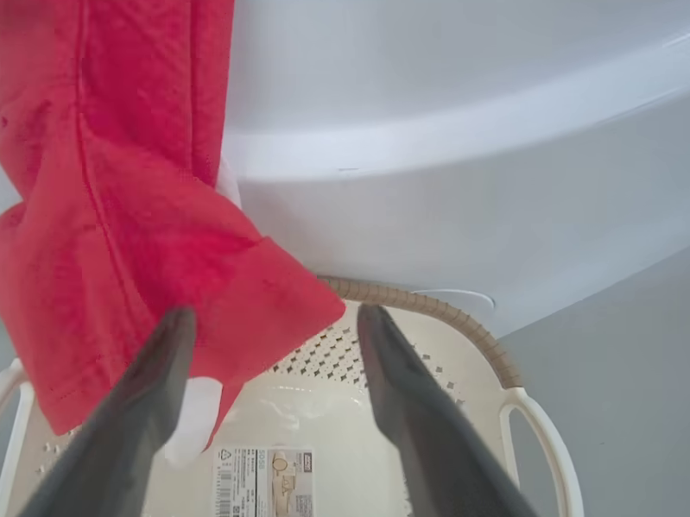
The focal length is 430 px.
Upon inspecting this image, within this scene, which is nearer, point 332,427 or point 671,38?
point 671,38

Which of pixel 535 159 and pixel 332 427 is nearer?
pixel 535 159

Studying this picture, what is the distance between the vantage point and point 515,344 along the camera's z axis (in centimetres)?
46.3

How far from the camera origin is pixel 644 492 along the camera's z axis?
43.6cm

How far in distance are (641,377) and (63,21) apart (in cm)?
58.7

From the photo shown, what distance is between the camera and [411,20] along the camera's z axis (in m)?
0.144

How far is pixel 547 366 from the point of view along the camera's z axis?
0.463m

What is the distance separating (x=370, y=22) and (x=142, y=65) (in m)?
0.077

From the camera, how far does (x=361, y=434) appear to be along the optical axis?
36.9 centimetres

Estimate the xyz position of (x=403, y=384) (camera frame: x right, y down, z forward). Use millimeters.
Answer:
(11, 23, 80)

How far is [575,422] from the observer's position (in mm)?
446

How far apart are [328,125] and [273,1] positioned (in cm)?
5.8

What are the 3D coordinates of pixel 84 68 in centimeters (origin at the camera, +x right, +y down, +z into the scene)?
(-7.2, -5.4, 10.5)

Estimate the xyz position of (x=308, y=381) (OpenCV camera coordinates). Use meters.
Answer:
(-0.032, 0.108, 0.370)

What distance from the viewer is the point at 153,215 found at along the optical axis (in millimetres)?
128

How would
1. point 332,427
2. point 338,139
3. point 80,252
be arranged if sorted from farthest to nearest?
1. point 332,427
2. point 338,139
3. point 80,252

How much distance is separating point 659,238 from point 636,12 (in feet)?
0.521

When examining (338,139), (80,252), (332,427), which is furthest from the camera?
(332,427)

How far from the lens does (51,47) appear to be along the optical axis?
10.0 cm

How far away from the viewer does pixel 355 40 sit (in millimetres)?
148

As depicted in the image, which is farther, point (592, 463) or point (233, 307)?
point (592, 463)

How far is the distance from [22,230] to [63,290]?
24 mm

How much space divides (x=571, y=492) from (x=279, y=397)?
214 millimetres
